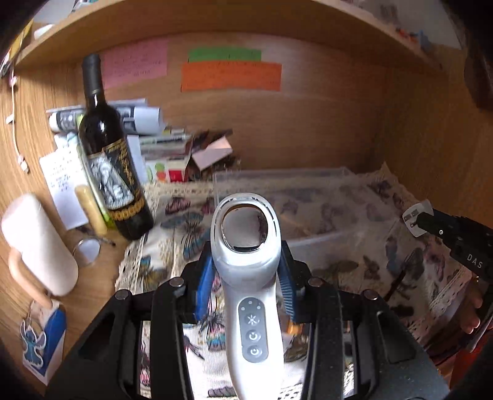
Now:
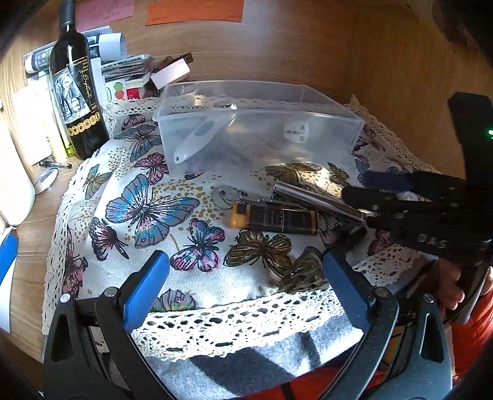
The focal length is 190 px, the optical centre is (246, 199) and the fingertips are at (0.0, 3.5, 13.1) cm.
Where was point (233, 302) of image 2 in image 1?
[289, 386]
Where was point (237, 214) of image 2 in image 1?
[293, 324]
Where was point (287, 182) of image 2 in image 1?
[330, 284]
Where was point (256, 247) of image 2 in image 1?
[306, 347]
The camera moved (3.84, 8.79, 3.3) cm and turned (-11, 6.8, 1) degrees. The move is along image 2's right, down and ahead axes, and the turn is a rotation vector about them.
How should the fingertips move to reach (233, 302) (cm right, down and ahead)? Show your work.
Same point in image 1: (289, 386)
Lens distortion: too large to triangulate
Depth by eye: about 11.6 cm
Right of the camera: about -0.9 cm
Down from the camera: about 7.1 cm
From the fingertips = (right, down, depth) - fingertips = (-0.9, 7.1, 11.6) - (0.0, 3.5, 13.1) = (-0.9, 3.6, -1.5) cm
Would closing now pinch that exact spot? no
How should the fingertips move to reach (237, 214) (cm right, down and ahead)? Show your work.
Same point in image 1: (293, 324)
Lens distortion: too large to triangulate
Depth by eye: about 15.9 cm
Right of the camera = (x - centre x) * depth / focal length = (237 - 246) * 15.9 / 190 = -0.8 cm
Down from the camera = (y - centre y) * depth / focal length = (214 - 199) * 15.9 / 190 = 1.3 cm
From the fingertips = (right, down, depth) - fingertips = (-0.8, 1.3, 15.9) - (0.0, 3.5, 13.1) = (-0.8, -2.2, 2.8) cm
Would closing now pinch that exact spot? no
